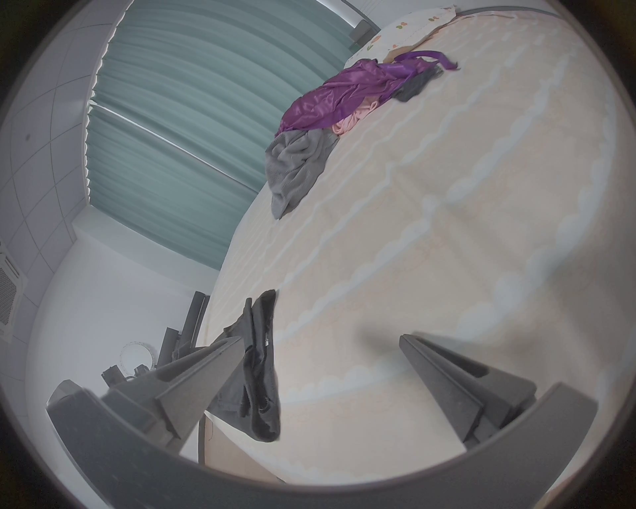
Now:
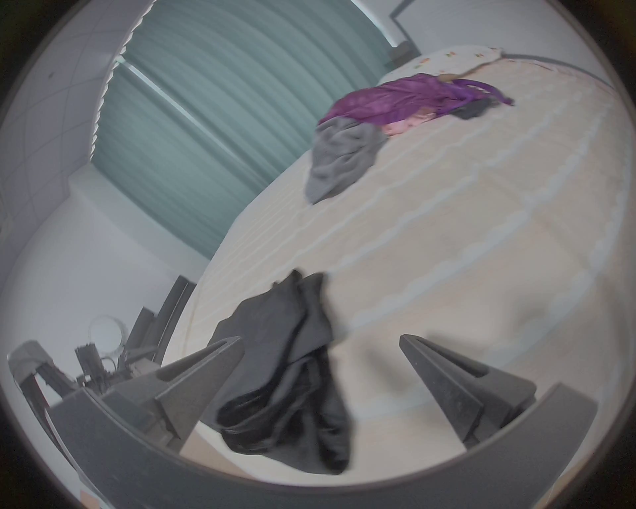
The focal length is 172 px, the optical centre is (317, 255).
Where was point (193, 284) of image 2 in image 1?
[208, 298]
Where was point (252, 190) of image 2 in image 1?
[245, 198]
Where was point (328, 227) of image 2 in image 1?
[283, 245]
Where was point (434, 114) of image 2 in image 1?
[378, 102]
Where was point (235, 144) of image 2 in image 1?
[220, 159]
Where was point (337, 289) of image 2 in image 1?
[281, 305]
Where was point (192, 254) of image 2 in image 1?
[203, 269]
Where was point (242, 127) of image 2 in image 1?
[223, 141]
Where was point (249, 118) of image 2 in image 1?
[228, 132]
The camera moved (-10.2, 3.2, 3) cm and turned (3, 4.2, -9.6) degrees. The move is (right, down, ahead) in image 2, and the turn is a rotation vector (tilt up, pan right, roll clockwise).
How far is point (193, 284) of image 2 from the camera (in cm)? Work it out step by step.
Same point in image 1: (208, 298)
Lens distortion: too large to triangulate
Depth ≈ 210.3 cm
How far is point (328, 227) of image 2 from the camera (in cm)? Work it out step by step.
Same point in image 1: (283, 245)
Lens distortion: small
With the camera's turn undone = (283, 245) rotated by (-3, -4.2, 9.6) degrees = (271, 247)
Parallax in x = 271 - 328 = -57 px
Pixels from centre = 271 - 317 = -46 px
Depth = (focal length * move right - pixels from centre * move ahead) / parallax = (172 * (-10.2) - (-46) * 3) / (-57) = (-1754.4 - (-138)) / (-57) = -1616.4 / (-57) = 28.4 cm
